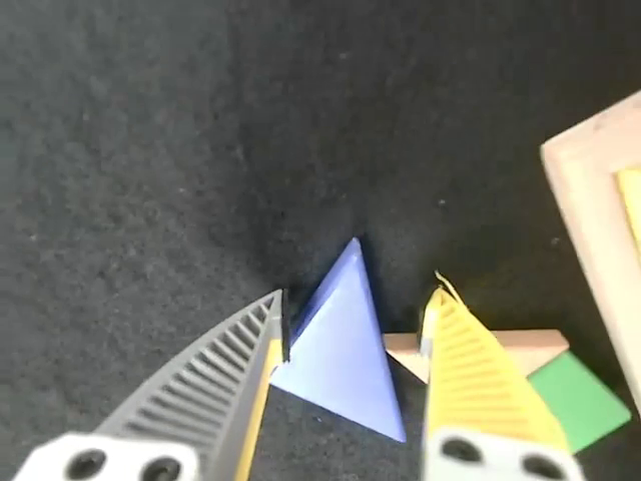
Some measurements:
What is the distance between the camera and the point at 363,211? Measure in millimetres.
106 mm.
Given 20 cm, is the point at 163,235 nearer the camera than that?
Yes.
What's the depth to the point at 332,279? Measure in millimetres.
110 mm.
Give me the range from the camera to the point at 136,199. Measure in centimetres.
10.5 cm.
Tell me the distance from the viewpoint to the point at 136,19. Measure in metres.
0.087 m.
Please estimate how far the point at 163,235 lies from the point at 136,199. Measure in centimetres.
1.1 cm.
